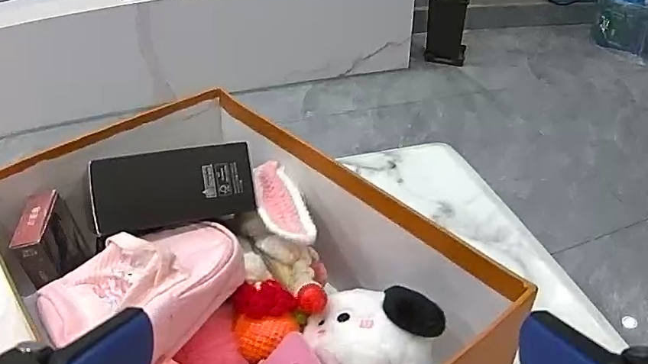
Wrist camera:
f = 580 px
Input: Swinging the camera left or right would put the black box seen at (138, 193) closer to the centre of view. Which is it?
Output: left
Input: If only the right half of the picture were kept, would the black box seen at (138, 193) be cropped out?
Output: yes
